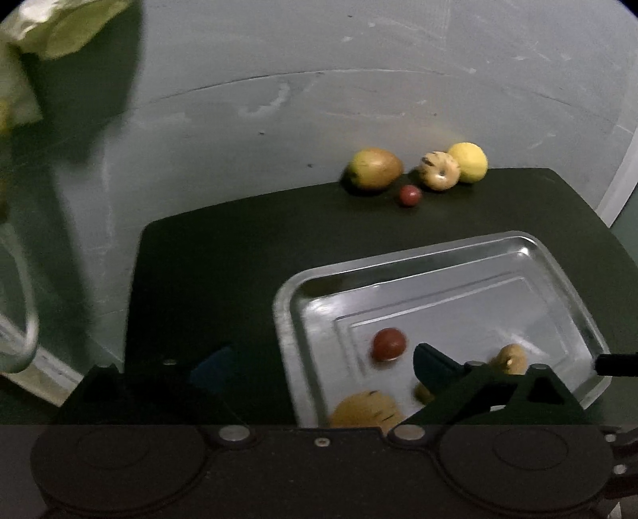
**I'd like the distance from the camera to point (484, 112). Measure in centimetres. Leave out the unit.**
31.6

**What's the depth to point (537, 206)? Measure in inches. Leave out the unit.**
13.5

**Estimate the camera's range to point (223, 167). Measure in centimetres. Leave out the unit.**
29.7

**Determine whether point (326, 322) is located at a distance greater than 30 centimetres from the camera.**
no

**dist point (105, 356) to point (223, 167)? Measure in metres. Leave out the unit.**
0.444

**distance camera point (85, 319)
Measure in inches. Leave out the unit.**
14.9

